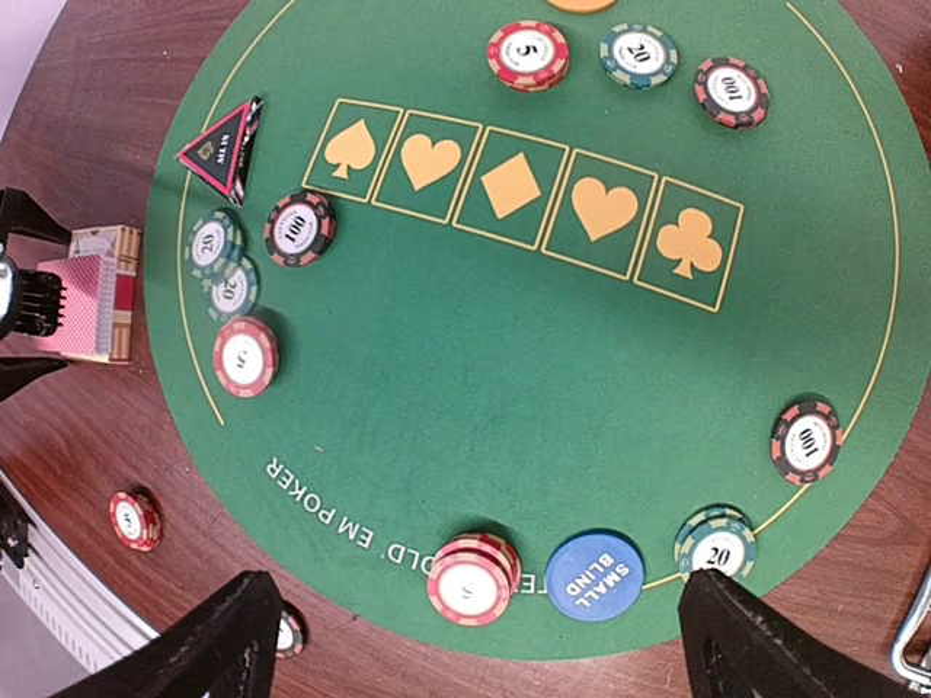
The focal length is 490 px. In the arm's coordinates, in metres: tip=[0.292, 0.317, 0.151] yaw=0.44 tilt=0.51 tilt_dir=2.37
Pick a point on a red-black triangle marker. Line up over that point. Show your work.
Red-black triangle marker: at (218, 156)
Spot straight below the gripper: (536, 479)
Gap right in the image ≈ -0.177 m
Gap up in the image ≈ 0.181 m
Image right, in the arm's axes = (cos(yaw), sin(yaw)) = (cos(0.44), sin(0.44)) = (0.905, 0.426)
Image up, in the arm's axes = (-sin(yaw), cos(yaw)) = (-0.426, 0.905)
Move = gap right · image right + gap up · image up = -0.177 · (0.905, 0.426) + 0.181 · (-0.426, 0.905) = (-0.237, 0.088) m
New position = tip + move = (0.292, 0.317) + (-0.237, 0.088) = (0.055, 0.405) m
Distance to move = √((-0.237)² + 0.088²) = 0.253 m
Lined up to begin with (within 0.02 m)? 0.253 ≥ 0.02, so no
